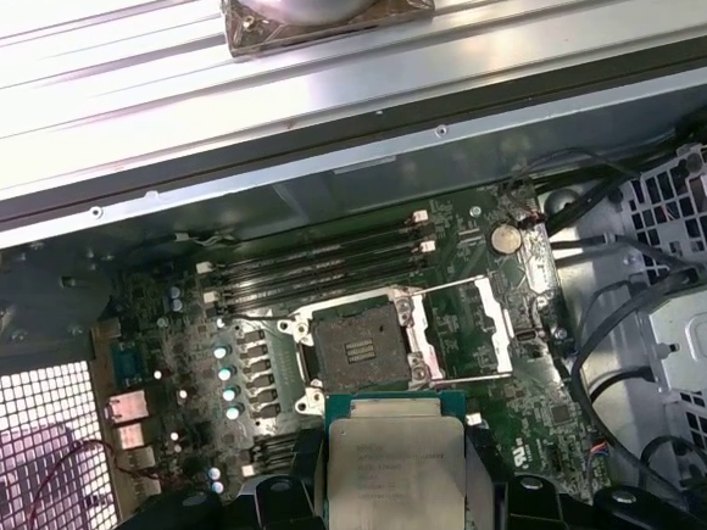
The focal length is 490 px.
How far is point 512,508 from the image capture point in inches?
4.03

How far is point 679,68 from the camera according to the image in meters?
0.182

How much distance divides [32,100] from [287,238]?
230mm

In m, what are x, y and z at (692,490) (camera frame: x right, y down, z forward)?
(0.189, 0.126, 0.262)

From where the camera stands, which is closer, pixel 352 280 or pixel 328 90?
pixel 352 280

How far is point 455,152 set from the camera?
0.229 m

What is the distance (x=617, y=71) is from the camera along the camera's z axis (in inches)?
7.22

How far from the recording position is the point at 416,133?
0.186 m

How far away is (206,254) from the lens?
33.3 centimetres

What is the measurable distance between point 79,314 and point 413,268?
0.664 ft

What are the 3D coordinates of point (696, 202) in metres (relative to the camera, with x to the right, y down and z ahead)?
(0.193, -0.035, 0.264)

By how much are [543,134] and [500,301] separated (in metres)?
0.136

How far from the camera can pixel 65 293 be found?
252 millimetres

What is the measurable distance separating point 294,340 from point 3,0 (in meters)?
0.346

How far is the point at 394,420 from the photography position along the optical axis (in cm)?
15.3

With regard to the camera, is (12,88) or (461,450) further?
(12,88)

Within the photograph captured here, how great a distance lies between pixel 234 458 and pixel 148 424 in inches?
2.38

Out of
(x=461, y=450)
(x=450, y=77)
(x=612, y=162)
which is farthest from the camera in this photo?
(x=450, y=77)

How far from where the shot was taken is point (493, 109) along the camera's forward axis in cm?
18.5

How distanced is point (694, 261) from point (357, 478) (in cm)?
24.4

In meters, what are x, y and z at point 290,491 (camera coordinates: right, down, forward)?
(-0.014, 0.051, 0.110)

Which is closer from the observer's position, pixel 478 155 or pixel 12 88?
pixel 478 155

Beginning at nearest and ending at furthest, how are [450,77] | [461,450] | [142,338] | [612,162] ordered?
[461,450], [612,162], [142,338], [450,77]
